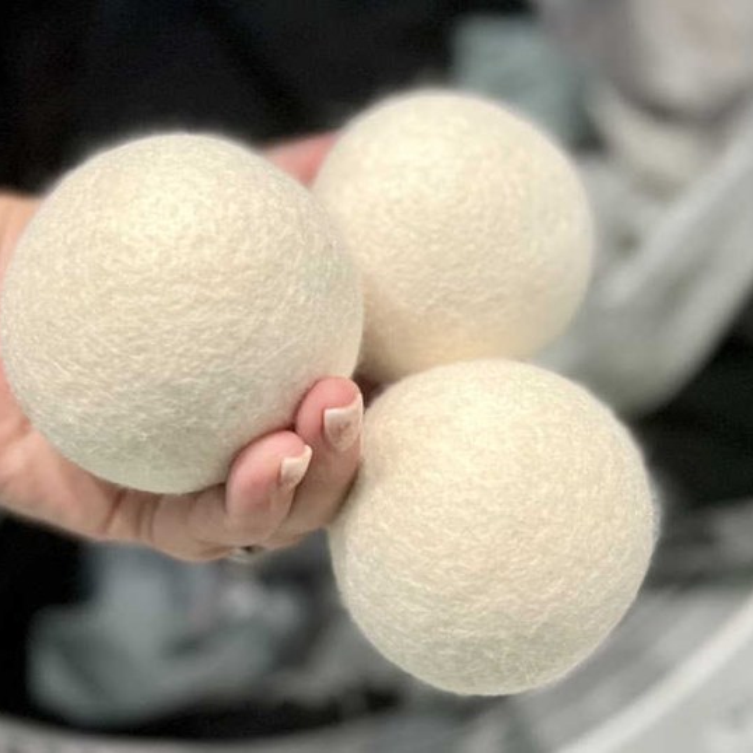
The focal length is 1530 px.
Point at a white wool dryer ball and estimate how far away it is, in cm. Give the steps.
Location: (175, 310)
Edges: (34, 421), (315, 200)
Size in the image = √((315 - 34)² + (421 - 200)²) = 357 px
Physical size ≈ 7.2 cm
Distance from the camera = focal length · physical size / size in the image = 1530 · 7.2 / 357 = 30.9 cm
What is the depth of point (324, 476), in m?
0.328
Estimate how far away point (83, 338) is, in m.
0.306
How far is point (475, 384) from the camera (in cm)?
32.9
